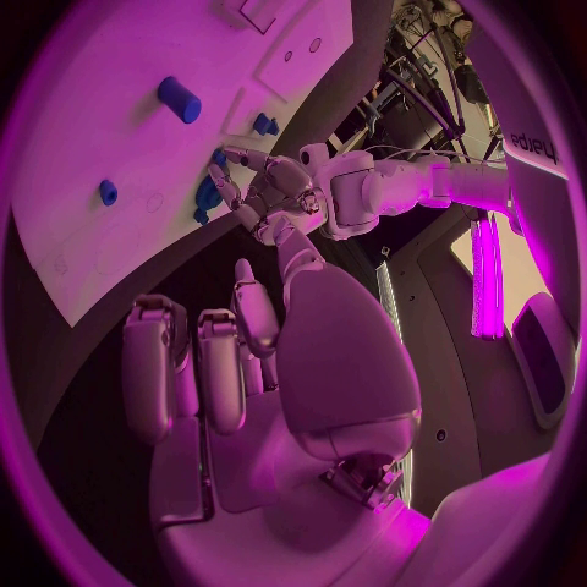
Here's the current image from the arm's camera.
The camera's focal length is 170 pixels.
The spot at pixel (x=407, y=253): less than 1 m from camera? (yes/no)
no
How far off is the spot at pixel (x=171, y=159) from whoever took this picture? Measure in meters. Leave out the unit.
0.13
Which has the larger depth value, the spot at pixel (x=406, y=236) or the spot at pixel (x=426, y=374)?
spot at pixel (x=406, y=236)
